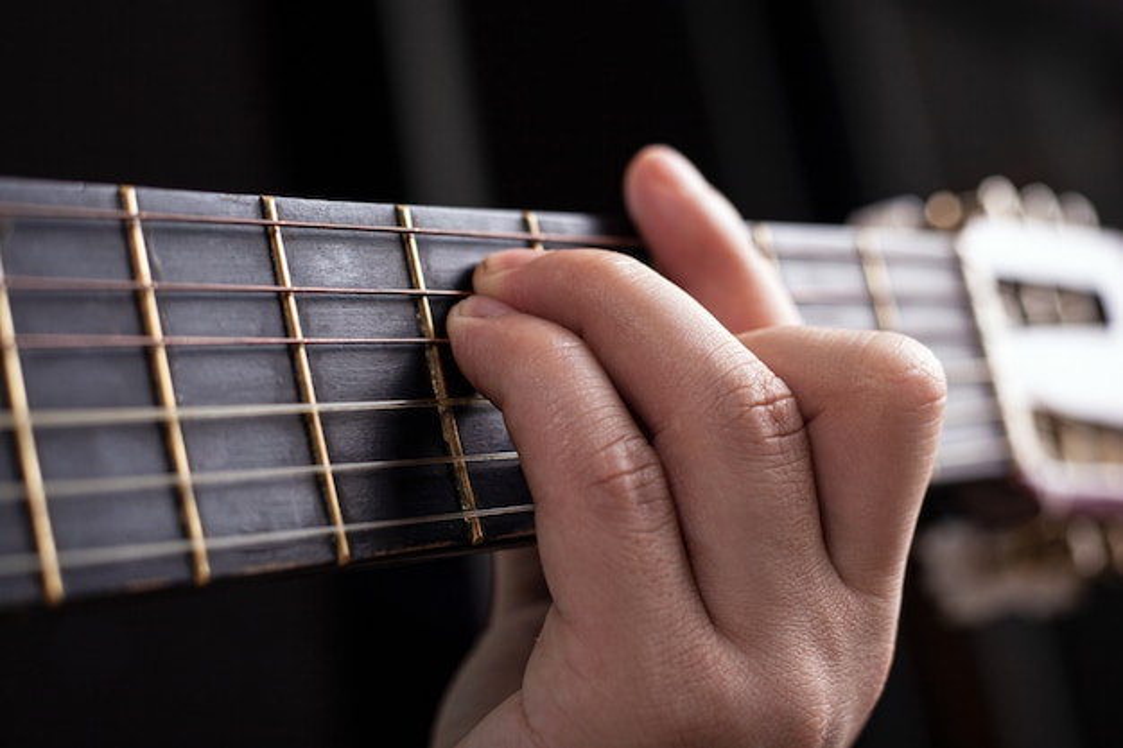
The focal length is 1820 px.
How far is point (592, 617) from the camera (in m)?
0.257
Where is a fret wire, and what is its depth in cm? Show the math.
Position in the image: (164, 386)
Endpoints: (124, 185), (203, 583)
Span in pixels = sqrt((203 - 124)^2 + (583 - 185)^2) = 406 px
Physical span: about 5.4 cm
Depth = focal length * physical span / span in pixels = 1820 * 5.4 / 406 = 24.2 cm
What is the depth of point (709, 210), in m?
0.316
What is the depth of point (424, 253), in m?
0.276
